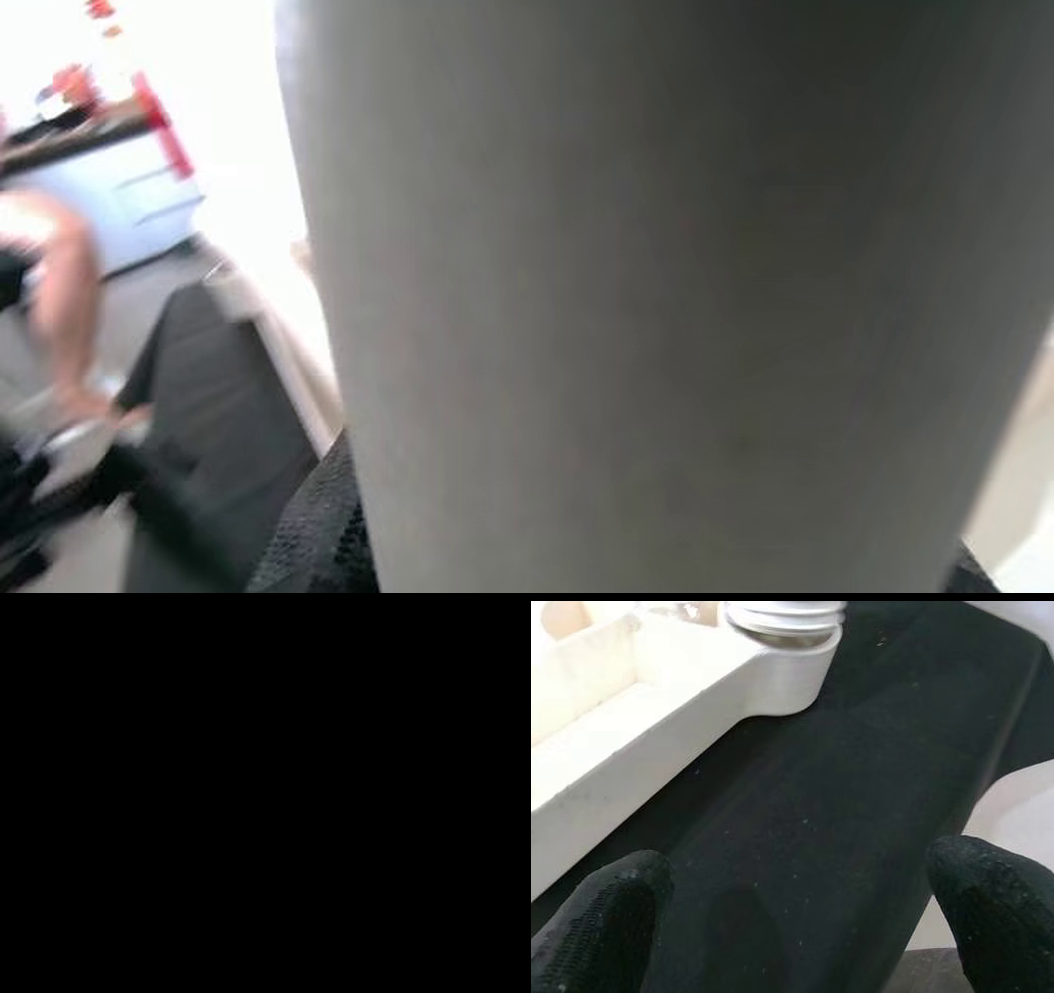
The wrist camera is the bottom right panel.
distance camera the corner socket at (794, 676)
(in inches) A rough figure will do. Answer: 8 in
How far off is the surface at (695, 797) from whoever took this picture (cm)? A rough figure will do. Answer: 19 cm
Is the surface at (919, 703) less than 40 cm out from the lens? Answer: yes
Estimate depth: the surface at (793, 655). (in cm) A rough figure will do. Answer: 20 cm
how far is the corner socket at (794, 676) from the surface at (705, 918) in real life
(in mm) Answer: 127 mm
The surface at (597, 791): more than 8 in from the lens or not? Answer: no
